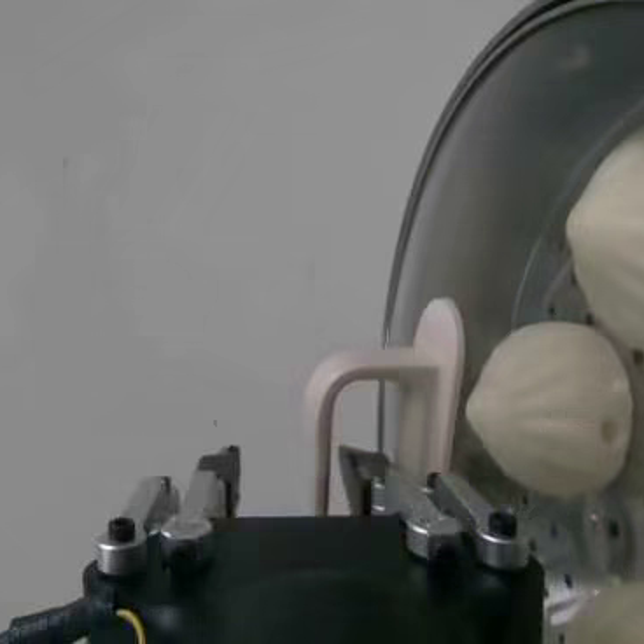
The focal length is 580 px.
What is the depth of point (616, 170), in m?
0.180
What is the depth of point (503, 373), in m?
0.256
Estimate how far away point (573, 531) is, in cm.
26.0
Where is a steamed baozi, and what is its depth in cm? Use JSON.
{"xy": [553, 412], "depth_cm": 23.1}
